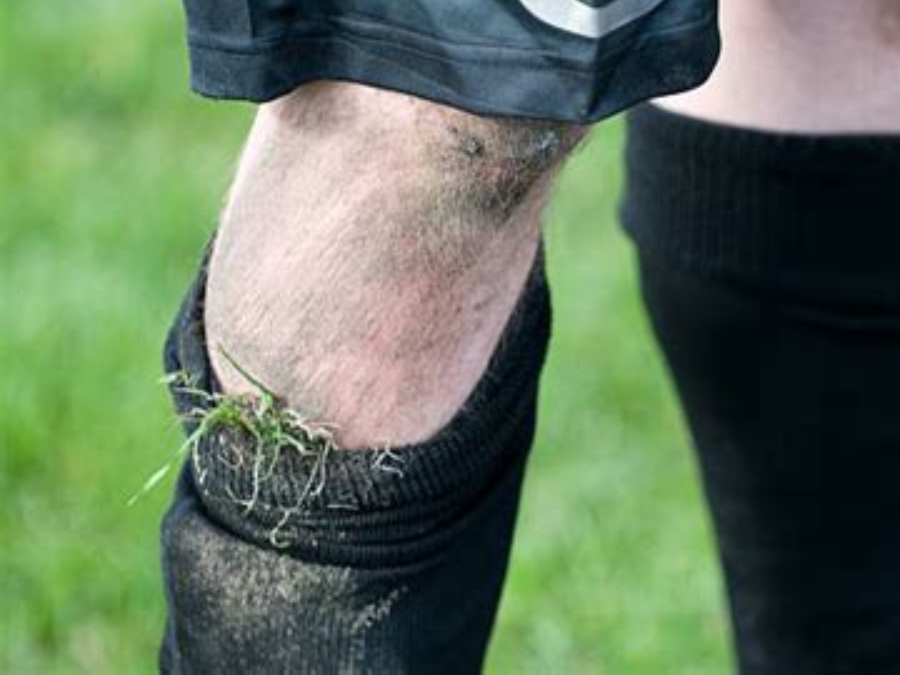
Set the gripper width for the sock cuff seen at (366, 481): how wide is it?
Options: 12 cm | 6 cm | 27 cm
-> 12 cm
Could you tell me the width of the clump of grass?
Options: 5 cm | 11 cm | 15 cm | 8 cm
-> 5 cm
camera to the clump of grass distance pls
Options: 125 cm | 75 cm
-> 125 cm
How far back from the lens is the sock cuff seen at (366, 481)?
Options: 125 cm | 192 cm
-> 125 cm
